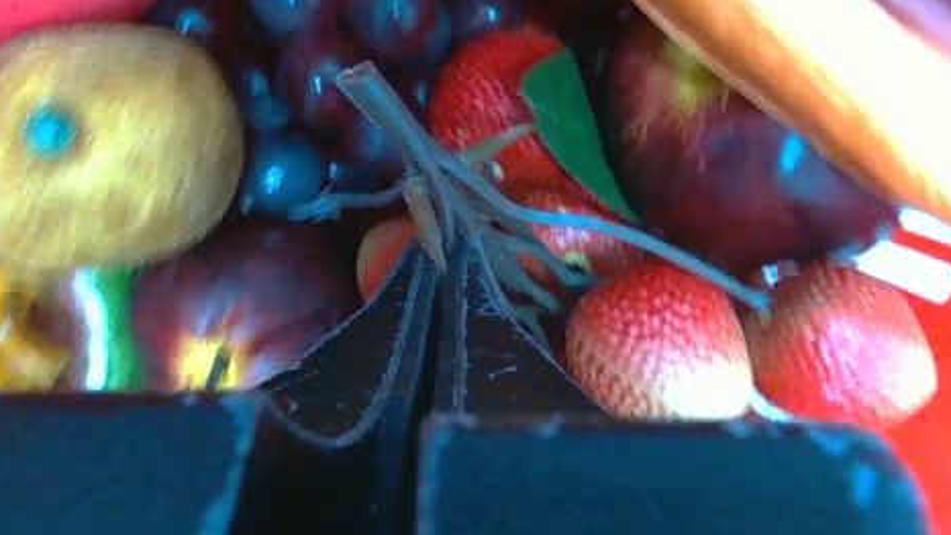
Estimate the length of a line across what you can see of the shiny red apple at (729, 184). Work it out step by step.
True size ≈ 5.8 cm
Edge pixels: (606, 91), (822, 254)
Size in the image = √((822 - 606)² + (254 - 91)²) = 271 px
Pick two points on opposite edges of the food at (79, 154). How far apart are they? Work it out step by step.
True size ≈ 4.1 cm
Edge pixels: (65, 30), (93, 265)
Size in the image = √((93 - 65)² + (265 - 30)²) = 237 px
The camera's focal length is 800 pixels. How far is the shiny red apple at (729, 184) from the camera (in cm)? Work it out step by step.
Depth = focal length × true size / size in the image = 800 × 5.8 / 271 = 17.1 cm
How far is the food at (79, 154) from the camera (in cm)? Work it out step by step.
Depth = focal length × true size / size in the image = 800 × 4.1 / 237 = 13.8 cm
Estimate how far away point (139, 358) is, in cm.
19.0
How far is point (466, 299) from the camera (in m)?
0.111
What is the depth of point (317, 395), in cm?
7.8
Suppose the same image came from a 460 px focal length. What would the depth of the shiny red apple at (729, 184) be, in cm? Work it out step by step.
Depth = focal length × true size / size in the image = 460 × 5.8 / 271 = 9.8 cm
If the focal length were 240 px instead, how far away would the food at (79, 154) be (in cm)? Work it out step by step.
Depth = focal length × true size / size in the image = 240 × 4.1 / 237 = 4.2 cm
